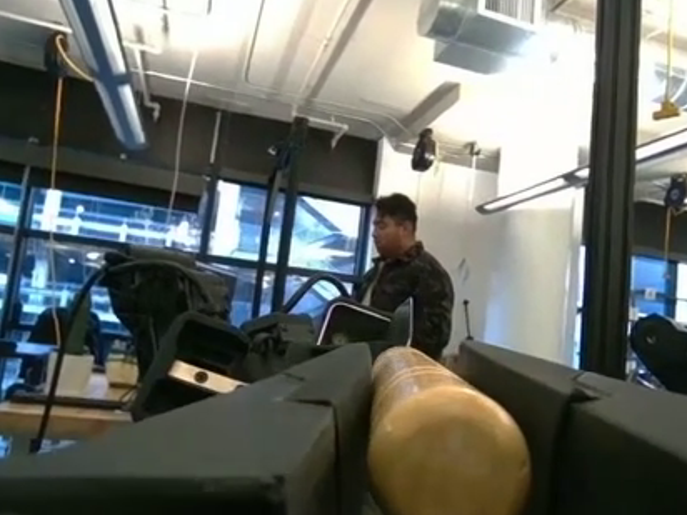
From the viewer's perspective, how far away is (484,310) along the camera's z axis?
4506 millimetres

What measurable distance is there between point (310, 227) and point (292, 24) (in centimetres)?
164.2

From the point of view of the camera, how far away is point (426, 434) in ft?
0.202

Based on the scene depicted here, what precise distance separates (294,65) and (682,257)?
4.030m

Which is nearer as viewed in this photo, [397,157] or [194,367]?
[194,367]

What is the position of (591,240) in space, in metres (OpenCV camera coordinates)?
(0.246, -0.016, 0.528)

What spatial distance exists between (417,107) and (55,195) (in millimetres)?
2960

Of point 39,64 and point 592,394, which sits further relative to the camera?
point 39,64

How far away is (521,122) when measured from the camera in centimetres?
432.8

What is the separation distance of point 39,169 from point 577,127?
4.121m

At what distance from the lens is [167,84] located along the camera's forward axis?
4.548 meters

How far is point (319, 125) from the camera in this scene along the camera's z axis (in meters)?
4.912

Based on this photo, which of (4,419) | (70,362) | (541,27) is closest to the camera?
(4,419)

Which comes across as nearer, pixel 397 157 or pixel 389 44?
pixel 389 44

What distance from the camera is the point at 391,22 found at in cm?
358.1

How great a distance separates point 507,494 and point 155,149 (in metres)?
4.839

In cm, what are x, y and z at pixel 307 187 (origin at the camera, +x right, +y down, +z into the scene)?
(-31.2, -61.3, 480.2)

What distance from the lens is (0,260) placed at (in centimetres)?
404.2

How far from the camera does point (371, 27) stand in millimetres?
3632

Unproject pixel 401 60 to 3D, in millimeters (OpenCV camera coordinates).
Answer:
(420, -1424, 3949)

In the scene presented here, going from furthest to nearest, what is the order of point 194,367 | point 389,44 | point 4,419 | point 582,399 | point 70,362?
point 389,44, point 70,362, point 4,419, point 194,367, point 582,399

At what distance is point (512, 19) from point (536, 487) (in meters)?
3.188

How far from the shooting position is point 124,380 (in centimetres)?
193.3
